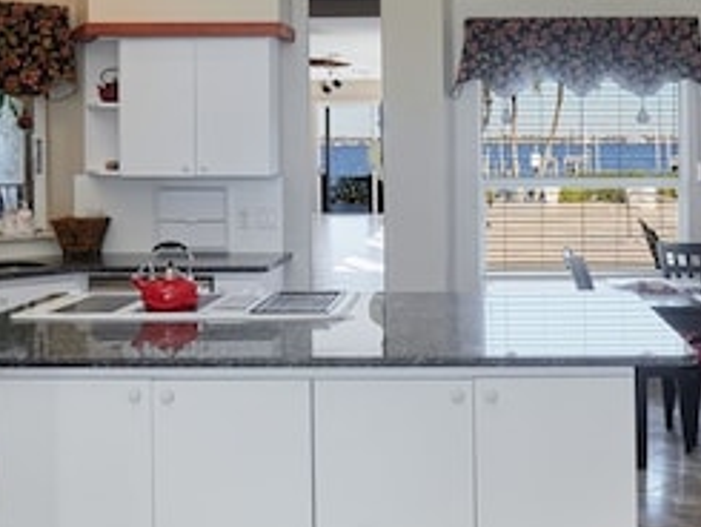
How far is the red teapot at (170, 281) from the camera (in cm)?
306.6
